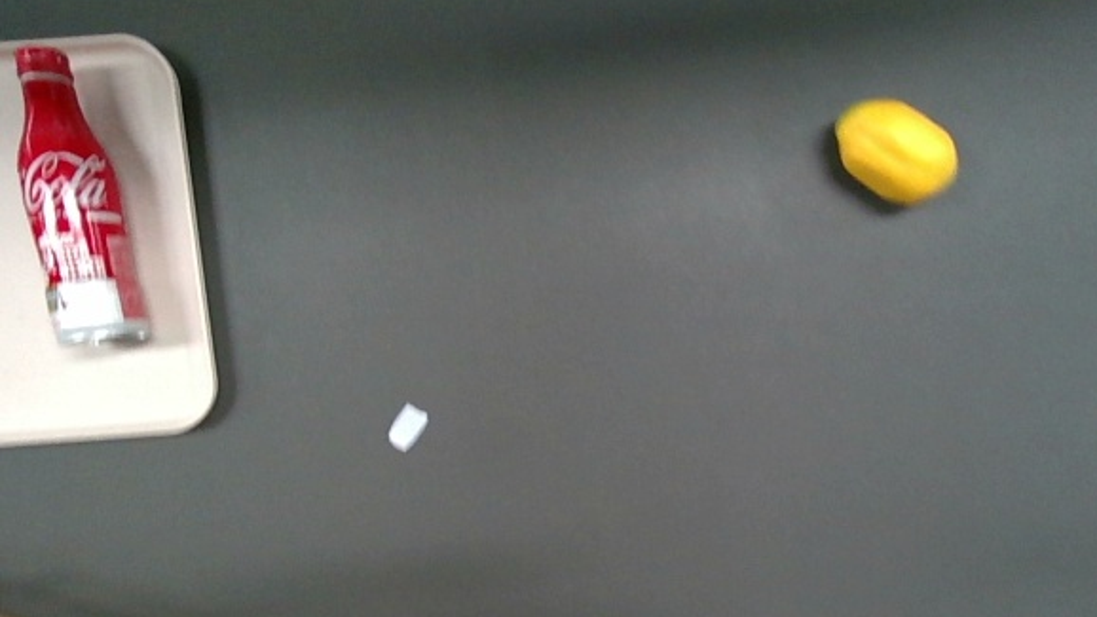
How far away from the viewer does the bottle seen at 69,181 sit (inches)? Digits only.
18.1
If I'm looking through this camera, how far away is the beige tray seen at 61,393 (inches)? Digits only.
20.3
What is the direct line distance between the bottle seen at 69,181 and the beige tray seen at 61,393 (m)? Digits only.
0.153
